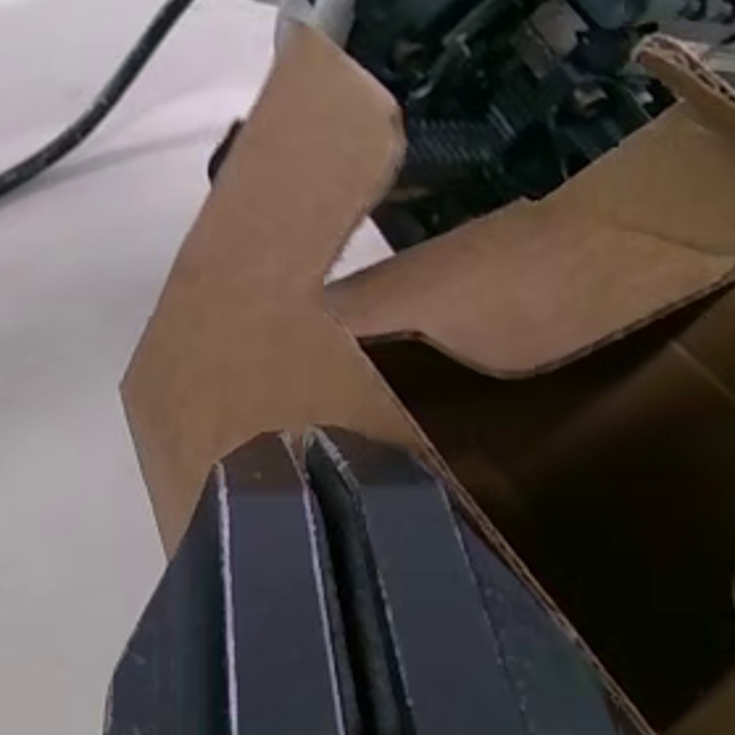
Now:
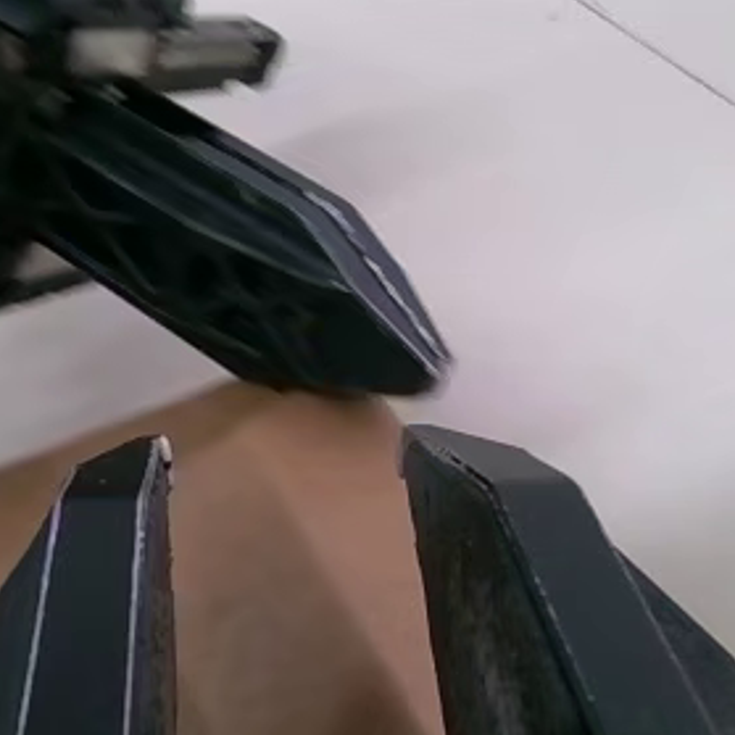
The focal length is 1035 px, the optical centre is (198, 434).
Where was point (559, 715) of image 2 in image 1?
on the gripper
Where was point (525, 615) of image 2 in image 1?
on the gripper
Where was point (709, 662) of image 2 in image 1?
on the gripper
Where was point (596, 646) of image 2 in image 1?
on the gripper
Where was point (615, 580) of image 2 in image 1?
on the gripper
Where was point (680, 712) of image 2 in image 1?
on the gripper
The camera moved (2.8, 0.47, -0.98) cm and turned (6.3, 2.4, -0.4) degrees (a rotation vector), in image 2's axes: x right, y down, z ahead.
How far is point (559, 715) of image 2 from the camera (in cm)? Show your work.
Match in image 1: it moves with the camera, so can't triangulate
Depth ≈ 6.3 cm
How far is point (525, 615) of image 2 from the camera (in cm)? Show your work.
Match in image 1: it moves with the camera, so can't triangulate
Depth ≈ 6.8 cm
